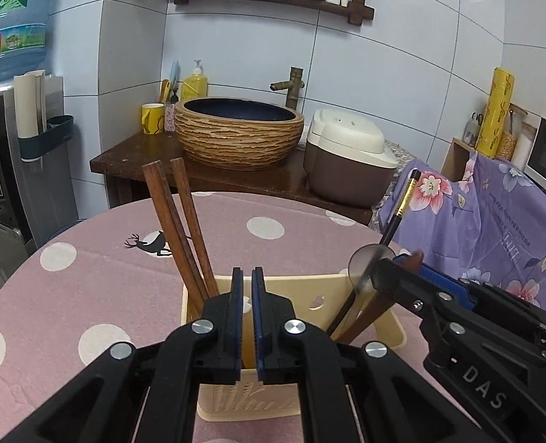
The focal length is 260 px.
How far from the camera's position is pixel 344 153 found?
528mm

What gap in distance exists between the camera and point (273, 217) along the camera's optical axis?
527 mm

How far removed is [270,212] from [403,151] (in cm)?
57.9

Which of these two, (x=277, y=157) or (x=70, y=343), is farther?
(x=277, y=157)

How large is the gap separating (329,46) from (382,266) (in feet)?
3.11

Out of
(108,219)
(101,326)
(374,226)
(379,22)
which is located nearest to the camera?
(101,326)

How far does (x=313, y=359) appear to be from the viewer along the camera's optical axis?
0.07 meters

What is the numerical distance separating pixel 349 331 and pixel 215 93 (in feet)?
3.23

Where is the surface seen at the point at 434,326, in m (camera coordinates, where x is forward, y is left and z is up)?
(0.082, -0.064, -0.041)

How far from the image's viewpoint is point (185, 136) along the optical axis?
0.62 metres

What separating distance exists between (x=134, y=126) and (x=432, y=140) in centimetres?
120.5

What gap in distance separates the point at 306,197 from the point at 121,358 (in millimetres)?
578

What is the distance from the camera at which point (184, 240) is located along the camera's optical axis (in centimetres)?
14.5

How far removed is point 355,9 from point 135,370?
1.03m

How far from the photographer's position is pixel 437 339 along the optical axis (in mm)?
74

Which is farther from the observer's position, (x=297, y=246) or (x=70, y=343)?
(x=297, y=246)

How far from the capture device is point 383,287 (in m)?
0.13

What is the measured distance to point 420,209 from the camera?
0.59 m

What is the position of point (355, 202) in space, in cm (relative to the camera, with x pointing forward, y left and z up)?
(61.2, -20.0, 4.4)

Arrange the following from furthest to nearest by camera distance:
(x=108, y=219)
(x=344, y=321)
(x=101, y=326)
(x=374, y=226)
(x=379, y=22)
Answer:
(x=379, y=22), (x=374, y=226), (x=108, y=219), (x=101, y=326), (x=344, y=321)

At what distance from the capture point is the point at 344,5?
2.114 ft

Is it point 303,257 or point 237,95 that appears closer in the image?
point 303,257

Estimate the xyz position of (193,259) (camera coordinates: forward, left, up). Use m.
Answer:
(0.152, 0.048, -0.023)
